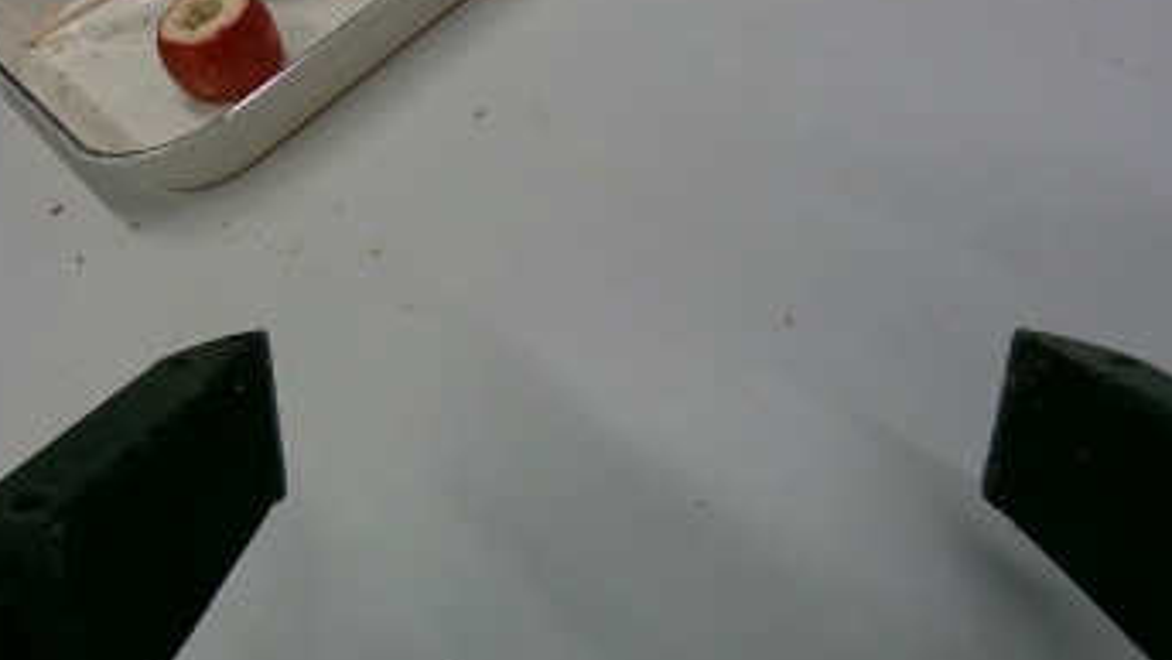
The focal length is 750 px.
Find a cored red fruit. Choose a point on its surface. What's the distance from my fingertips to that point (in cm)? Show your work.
Where the fingertips would meet: at (621, 347), depth ≈ 11.2 cm
Cored red fruit: at (220, 39), depth ≈ 18.5 cm
Ahead = object depth - fingertip depth = 18.5 - 11.2 = 7.3 cm
Right of the fingertips ≈ -9.4 cm
Down from the fingertips ≈ -7.3 cm
Total distance = √(ahead² + right² + down²) = √(7.3² + (-9.4)² + (-7.3)²) = 14.0 cm
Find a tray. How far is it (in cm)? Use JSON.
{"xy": [66, 80], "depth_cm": 22.5}
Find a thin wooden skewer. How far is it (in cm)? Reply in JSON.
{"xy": [52, 22], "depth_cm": 24.9}
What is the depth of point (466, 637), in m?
0.11
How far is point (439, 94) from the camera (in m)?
0.19
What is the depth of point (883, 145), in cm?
14.7
